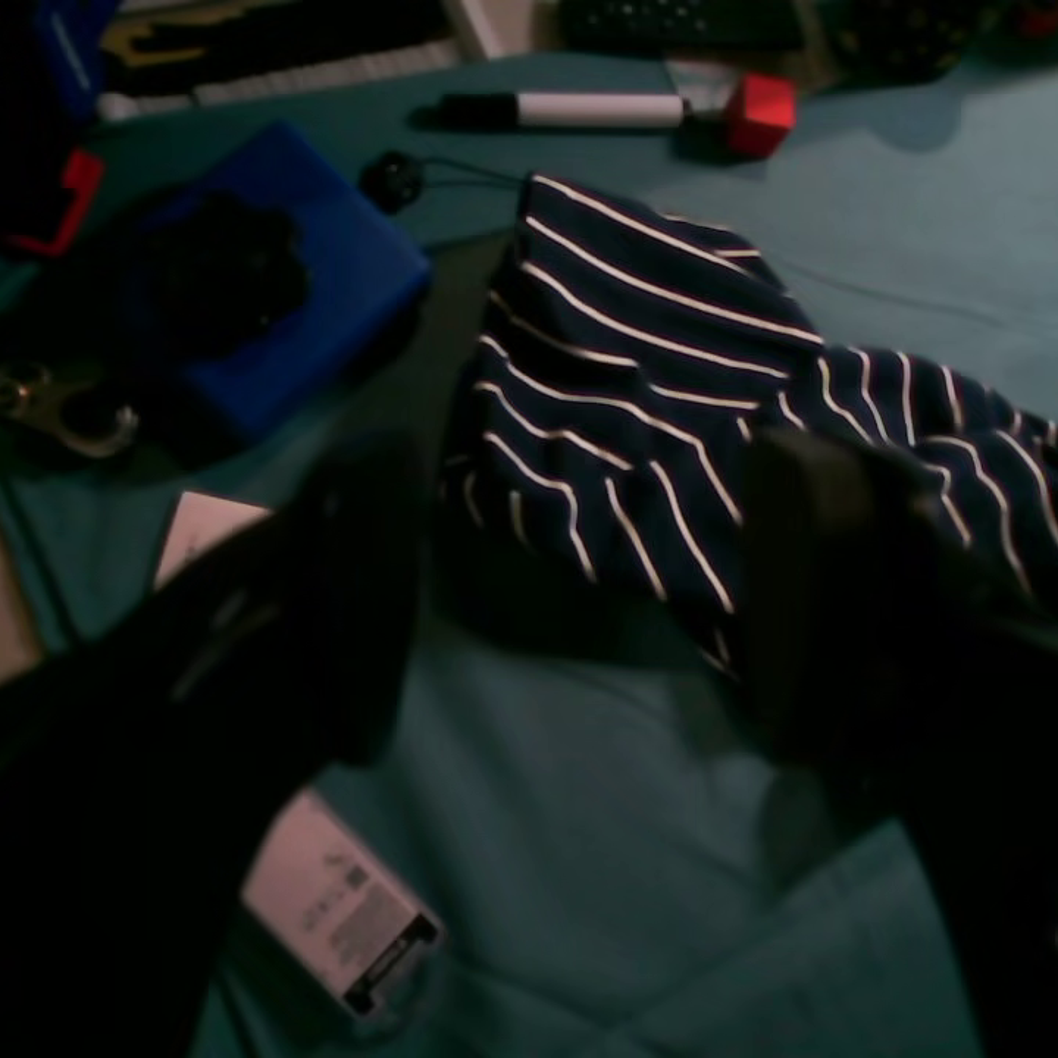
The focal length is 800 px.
Operator: Find the true width of the red cube.
Robot: 40 mm.
Operator: camera to the red cube distance pls
Robot: 445 mm.
Operator: Depth of the blue box from the viewer?
Robot: 354 mm.
Operator: How far does the marker located at (587, 109) sit from the blue box located at (354, 268)?
Robot: 171 mm.
Operator: what is distance between the t-shirt located at (645, 397) and the red cube located at (763, 115)
Robot: 193 mm.
